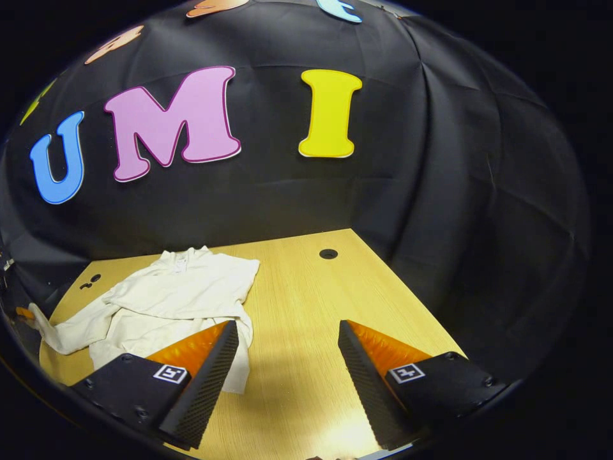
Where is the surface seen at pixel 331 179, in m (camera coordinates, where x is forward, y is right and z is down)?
(0.646, 0.082, -0.184)

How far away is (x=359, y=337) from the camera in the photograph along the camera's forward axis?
0.375 feet

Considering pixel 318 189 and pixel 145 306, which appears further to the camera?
pixel 318 189

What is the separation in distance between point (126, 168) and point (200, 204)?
27.4 centimetres

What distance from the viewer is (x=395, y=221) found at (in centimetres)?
76.5

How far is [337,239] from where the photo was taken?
0.72 meters

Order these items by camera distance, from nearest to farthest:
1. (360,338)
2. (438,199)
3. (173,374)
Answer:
(173,374), (360,338), (438,199)

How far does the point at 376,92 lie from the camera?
51.3 centimetres

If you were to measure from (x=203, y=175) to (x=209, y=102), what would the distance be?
0.24 meters

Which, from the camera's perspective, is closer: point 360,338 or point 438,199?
point 360,338

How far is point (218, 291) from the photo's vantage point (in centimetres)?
44.7

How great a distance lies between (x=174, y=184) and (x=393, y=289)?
0.68 m

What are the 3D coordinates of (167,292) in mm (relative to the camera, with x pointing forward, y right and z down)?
(435, -368, 193)

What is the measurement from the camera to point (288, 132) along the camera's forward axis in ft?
1.69

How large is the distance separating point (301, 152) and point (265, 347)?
56.6cm

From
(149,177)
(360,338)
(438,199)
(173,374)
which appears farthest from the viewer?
(438,199)

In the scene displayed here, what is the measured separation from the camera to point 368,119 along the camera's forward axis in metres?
0.56

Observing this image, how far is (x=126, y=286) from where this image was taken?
1.403ft

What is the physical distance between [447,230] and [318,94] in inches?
25.92

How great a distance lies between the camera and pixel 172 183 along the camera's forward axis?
18.98 inches

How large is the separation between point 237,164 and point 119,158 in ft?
1.19

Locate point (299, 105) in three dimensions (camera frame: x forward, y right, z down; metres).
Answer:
(0.482, -0.006, -0.398)

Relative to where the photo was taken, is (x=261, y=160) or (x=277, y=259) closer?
(x=261, y=160)
